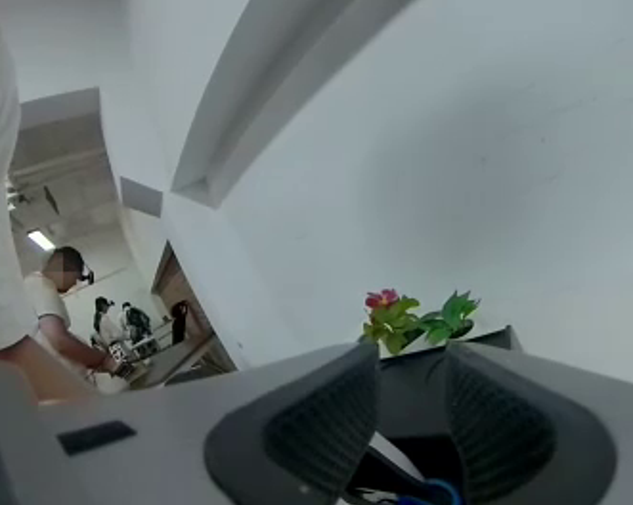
Depth check: which is nearer the camera, the spot at pixel [312, 308] or the spot at pixel [545, 264]?
Answer:
spot at pixel [545, 264]
Based on this photo, what's the distance between the spot at pixel [400, 37] and the spot at pixel [612, 111], in mm?
Answer:
352
how far the spot at pixel [545, 264] from the spot at pixel [312, 308]
Answer in mm.
Answer:
745
Out of the spot at pixel [400, 37] and the spot at pixel [612, 111], which one is the farther away?
Answer:
spot at pixel [400, 37]
the spot at pixel [373, 129] further from lens than the spot at pixel [490, 433]
Answer:
Yes.
Compute the norm of the vector from the spot at pixel [373, 129] to the spot at pixel [262, 104]. Answer in mm.
Answer:
373
distance from camera to the spot at pixel [262, 104], in mm?
Answer:
729
